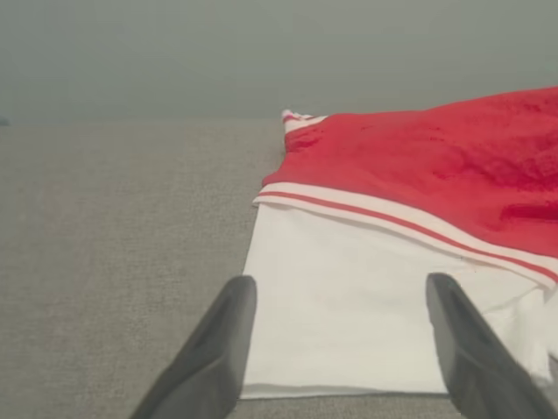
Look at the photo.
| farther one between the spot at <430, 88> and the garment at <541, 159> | spot at <430, 88> |
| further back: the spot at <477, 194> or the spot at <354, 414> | spot at <477, 194> |
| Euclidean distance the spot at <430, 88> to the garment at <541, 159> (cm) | 49.0 |
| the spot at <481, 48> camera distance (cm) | 62.7 |
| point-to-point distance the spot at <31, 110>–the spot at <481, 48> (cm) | 65.4 |
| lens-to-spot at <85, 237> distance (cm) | 23.2 |
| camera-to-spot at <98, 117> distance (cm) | 68.4 |
